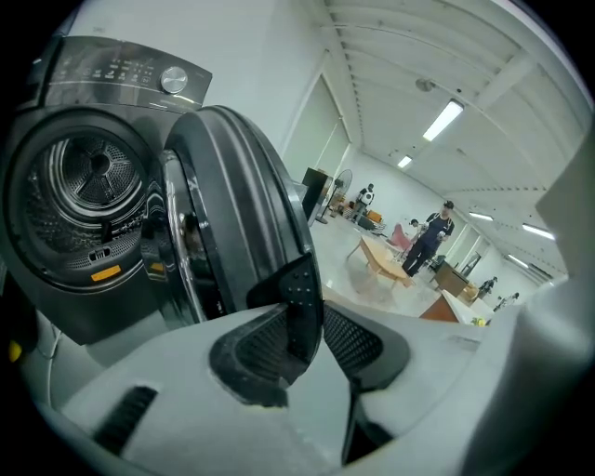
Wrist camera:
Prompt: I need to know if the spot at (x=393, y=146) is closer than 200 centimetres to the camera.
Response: Nope.

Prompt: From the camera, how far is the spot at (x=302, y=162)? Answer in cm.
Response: 256.9 centimetres.

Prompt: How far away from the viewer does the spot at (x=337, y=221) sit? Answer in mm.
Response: 4286 millimetres.

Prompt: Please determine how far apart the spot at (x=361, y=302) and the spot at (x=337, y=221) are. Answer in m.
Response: 3.116 metres.

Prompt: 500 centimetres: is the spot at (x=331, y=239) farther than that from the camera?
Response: Nope.

